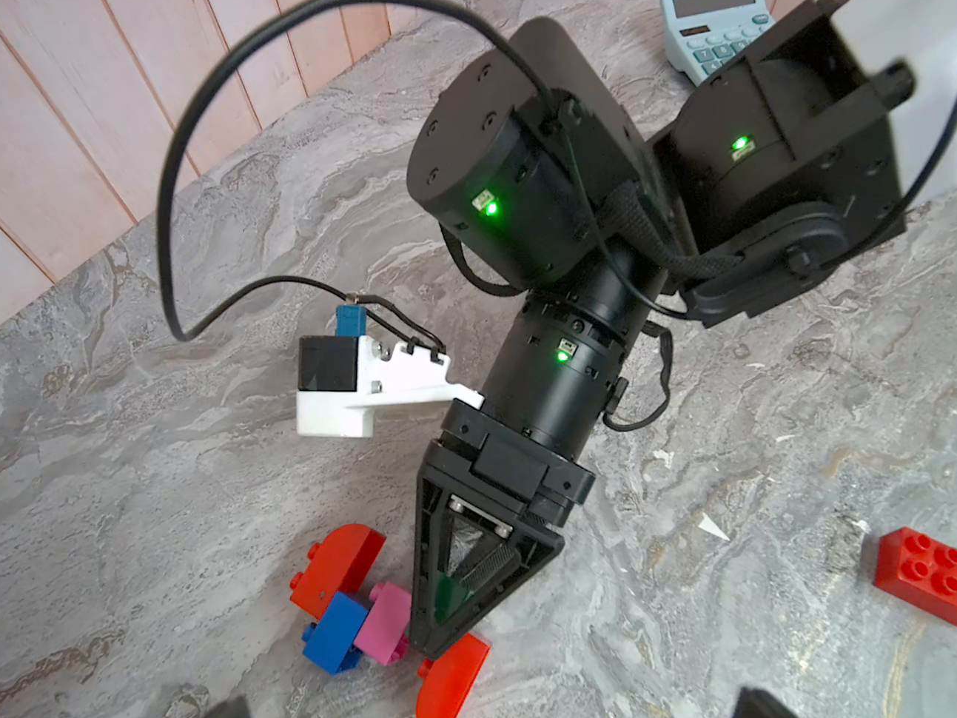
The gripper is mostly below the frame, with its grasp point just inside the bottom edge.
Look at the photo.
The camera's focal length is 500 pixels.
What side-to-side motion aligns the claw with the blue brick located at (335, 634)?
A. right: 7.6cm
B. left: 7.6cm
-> B.
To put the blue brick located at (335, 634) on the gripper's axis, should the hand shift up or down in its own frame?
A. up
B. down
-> B.
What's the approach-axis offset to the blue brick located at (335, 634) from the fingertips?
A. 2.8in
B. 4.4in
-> B.
